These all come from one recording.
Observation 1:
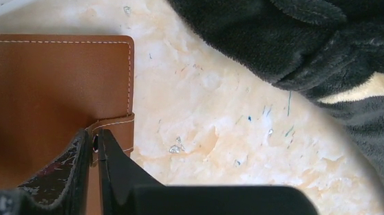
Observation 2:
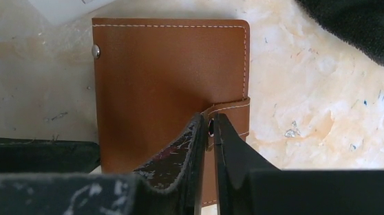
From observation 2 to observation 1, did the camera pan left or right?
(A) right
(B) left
(A)
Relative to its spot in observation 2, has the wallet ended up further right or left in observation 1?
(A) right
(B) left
(B)
